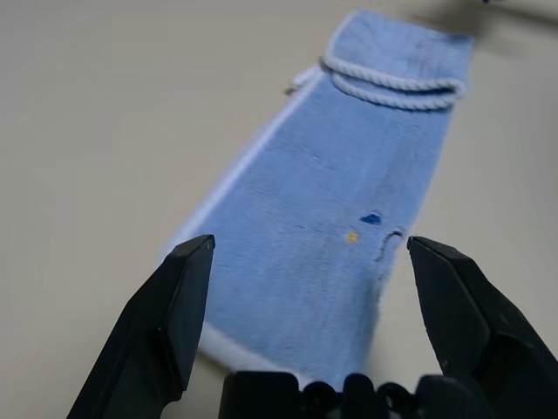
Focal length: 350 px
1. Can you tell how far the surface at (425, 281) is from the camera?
Estimated at 10.6cm.
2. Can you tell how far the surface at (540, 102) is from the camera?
Estimated at 29.2cm.
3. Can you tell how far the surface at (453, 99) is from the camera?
Estimated at 26.9cm.
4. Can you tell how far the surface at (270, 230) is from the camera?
Estimated at 19.2cm.
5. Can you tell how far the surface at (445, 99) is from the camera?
Estimated at 26.8cm.
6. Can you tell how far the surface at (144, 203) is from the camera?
Estimated at 20.4cm.
